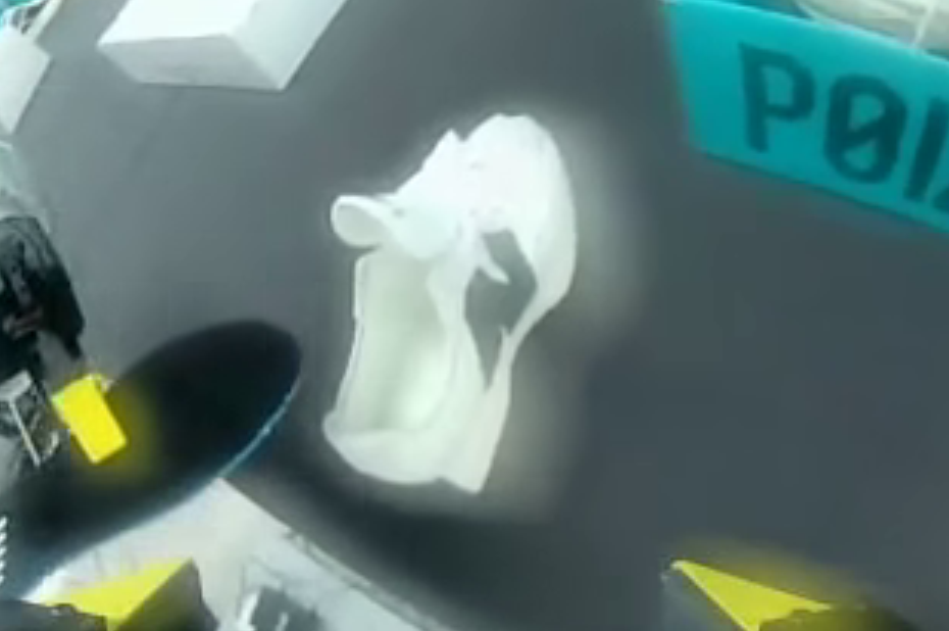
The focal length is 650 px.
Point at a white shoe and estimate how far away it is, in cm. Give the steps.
Location: (472, 246)
Edges: (446, 478), (455, 135)
Apparent size = sqrt((455 - 446)**2 + (478 - 135)**2) = 343 px
True size ~ 23.5 cm
Distance = focal length * true size / apparent size = 650 * 23.5 / 343 = 44.5 cm
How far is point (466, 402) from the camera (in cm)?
40.2
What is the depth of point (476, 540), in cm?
42.9
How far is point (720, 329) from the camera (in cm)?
40.4
